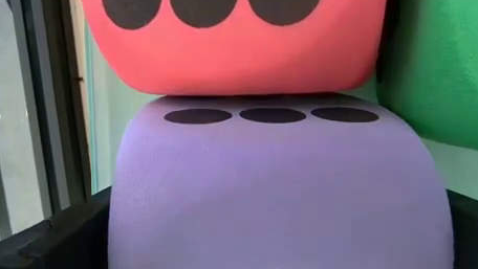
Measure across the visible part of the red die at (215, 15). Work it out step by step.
Real size ≈ 6.4 cm
Edge pixels: (85, 15), (383, 15)
Apparent size = 383 - 85 = 298 px
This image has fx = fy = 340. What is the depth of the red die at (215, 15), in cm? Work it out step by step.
Distance = focal length * real size / apparent size = 340 * 6.4 / 298 = 7.3 cm
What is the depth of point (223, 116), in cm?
7.6
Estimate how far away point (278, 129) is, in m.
0.07
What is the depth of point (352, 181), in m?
0.07
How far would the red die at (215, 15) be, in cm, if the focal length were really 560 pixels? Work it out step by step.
Distance = focal length * real size / apparent size = 560 * 6.4 / 298 = 12.0 cm
